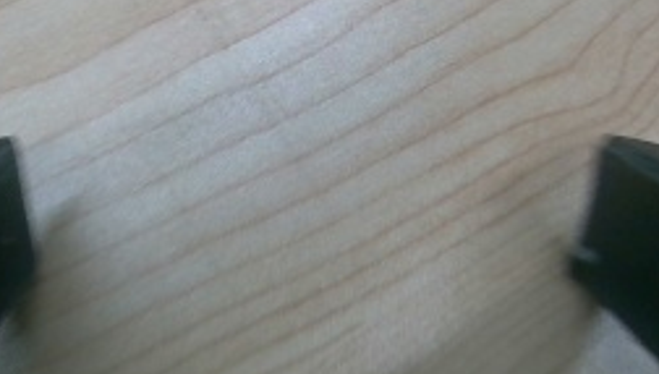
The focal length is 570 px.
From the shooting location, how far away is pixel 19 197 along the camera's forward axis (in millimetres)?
75

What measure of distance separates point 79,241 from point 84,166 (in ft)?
0.04

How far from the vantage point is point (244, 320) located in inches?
3.53

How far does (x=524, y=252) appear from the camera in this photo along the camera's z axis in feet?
0.32

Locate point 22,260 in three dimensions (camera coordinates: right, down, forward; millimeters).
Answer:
(-45, 11, 78)

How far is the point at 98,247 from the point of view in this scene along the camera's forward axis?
0.09 meters

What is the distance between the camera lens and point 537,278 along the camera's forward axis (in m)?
0.10

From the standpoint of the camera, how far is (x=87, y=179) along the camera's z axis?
0.09 meters

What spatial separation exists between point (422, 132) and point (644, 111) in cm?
4.2

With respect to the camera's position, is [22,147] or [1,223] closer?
[1,223]

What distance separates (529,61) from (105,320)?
0.292ft

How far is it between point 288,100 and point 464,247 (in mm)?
40

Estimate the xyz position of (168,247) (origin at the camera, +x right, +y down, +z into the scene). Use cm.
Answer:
(-2.7, 1.0, 9.2)

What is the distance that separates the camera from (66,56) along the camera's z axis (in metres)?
0.10

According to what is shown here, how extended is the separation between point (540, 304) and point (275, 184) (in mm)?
47

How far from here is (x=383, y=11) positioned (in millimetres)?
111

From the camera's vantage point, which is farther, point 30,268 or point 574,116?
point 574,116

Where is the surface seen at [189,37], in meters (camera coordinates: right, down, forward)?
(-0.027, -0.028, 0.104)

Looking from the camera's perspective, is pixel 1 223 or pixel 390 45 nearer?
pixel 1 223

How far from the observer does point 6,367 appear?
8.3 centimetres

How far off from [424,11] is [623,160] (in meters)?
0.05
